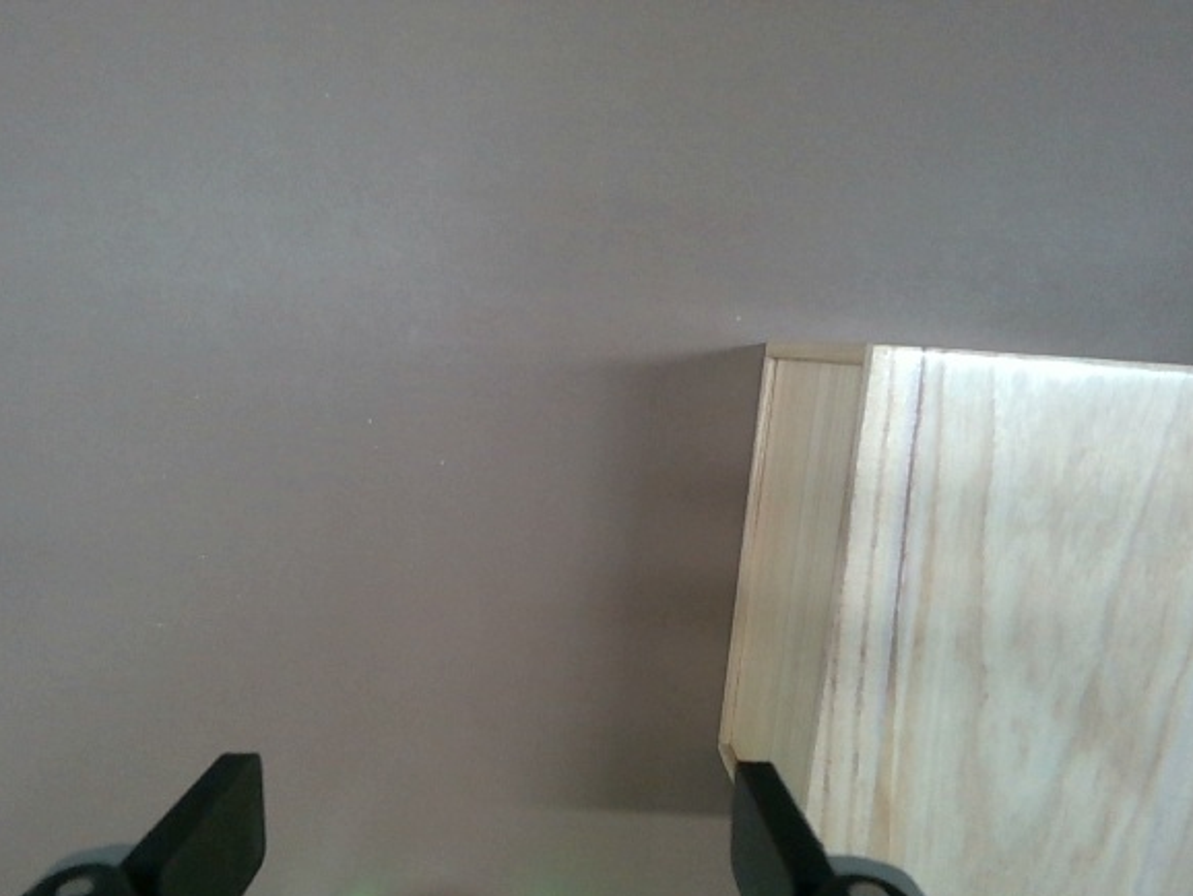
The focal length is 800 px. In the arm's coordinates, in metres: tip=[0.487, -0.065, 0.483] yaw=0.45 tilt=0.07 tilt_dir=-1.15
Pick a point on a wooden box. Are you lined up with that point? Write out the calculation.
Wooden box: pixel (966, 672)
Spot straight below the gripper: (537, 489)
Offset right in the image ≈ 0.247 m
Offset up in the image ≈ -0.082 m
Image right, in the arm's axes = (cos(yaw), sin(yaw)) = (cos(0.45), sin(0.45)) = (0.900, 0.435)
Image up, in the arm's axes = (-sin(yaw), cos(yaw)) = (-0.435, 0.900)
Move = offset right × image right + offset up × image up = 0.247 × (0.900, 0.435) + (-0.082) × (-0.435, 0.900) = (0.258, 0.034) m
Target = tip + move = (0.487, -0.065) + (0.258, 0.034) = (0.745, -0.031) m
Length of the move = √(0.258² + 0.034²) = 0.260 m
Lined up (within 0.02 m)? 0.260 ≥ 0.02, so no
